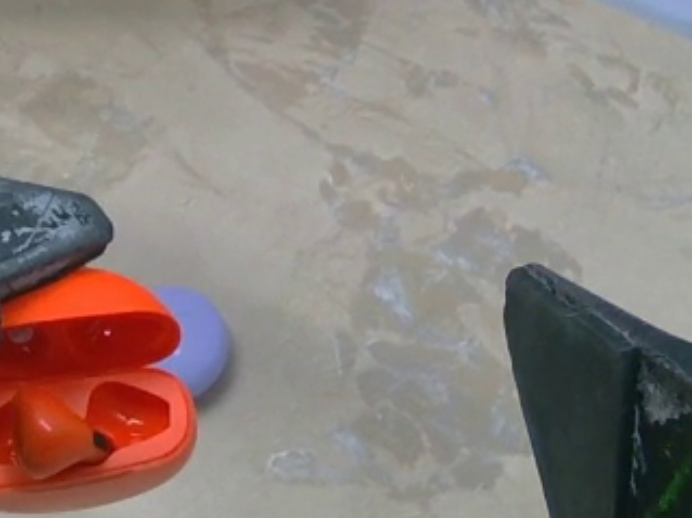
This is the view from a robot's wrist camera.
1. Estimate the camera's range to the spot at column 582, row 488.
0.122 meters
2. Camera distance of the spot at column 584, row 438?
0.120 meters
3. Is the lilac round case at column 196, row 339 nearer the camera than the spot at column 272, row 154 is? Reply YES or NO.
YES
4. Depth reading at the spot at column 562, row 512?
0.129 meters
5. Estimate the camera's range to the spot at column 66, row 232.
0.161 meters
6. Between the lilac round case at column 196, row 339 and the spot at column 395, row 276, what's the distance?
0.099 meters
